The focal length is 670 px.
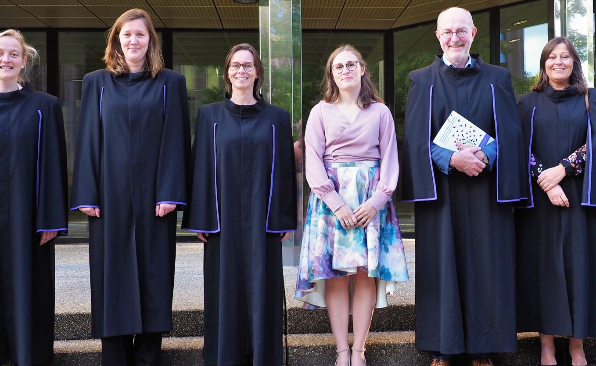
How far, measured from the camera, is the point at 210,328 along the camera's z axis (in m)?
3.92

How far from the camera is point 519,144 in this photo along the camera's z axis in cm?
381

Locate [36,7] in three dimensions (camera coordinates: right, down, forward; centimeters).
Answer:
(-311, -209, 807)

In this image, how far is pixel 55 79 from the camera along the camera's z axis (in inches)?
363

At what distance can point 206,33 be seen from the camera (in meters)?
9.41

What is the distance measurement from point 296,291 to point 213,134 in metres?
1.03

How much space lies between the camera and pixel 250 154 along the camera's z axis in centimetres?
388

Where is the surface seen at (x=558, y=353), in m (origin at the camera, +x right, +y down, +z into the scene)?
(1.67, 1.09, 4.23)

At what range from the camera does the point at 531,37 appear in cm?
872

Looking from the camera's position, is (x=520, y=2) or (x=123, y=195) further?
(x=520, y=2)

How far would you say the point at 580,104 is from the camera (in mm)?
3904

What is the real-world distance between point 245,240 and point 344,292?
650 millimetres

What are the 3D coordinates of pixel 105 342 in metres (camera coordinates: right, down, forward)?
(-1.08, 0.89, 3.87)

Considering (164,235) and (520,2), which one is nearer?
(164,235)

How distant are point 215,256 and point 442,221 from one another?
4.36ft

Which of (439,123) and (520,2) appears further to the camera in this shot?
(520,2)

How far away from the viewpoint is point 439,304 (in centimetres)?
386

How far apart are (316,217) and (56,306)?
2.03 meters

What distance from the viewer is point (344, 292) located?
393cm

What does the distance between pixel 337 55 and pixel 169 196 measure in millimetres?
1252

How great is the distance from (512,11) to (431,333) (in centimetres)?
614
